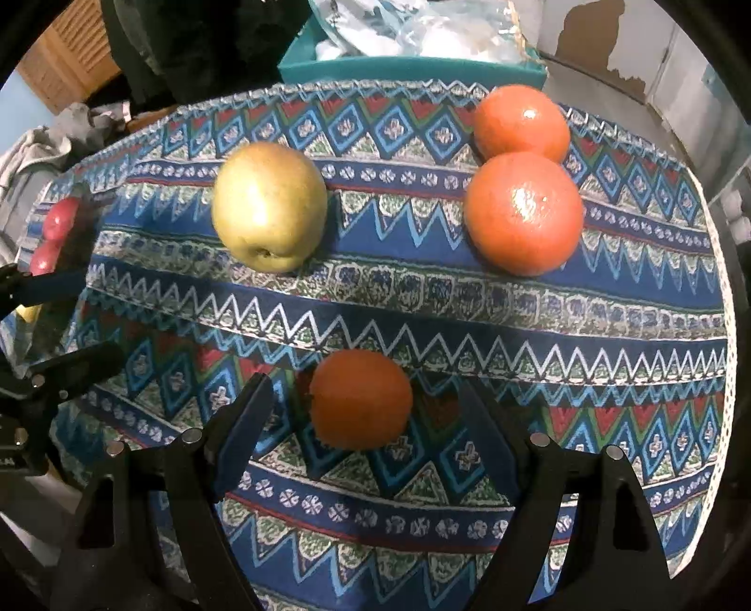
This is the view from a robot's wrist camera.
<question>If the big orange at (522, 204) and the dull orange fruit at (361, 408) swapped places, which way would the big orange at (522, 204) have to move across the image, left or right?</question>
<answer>Left.</answer>
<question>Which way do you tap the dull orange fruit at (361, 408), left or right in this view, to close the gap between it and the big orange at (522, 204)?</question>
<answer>Right.</answer>
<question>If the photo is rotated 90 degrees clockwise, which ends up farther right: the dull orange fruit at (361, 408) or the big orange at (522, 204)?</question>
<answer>The big orange.</answer>
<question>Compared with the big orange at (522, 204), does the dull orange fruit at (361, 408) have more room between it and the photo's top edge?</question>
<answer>Yes.</answer>
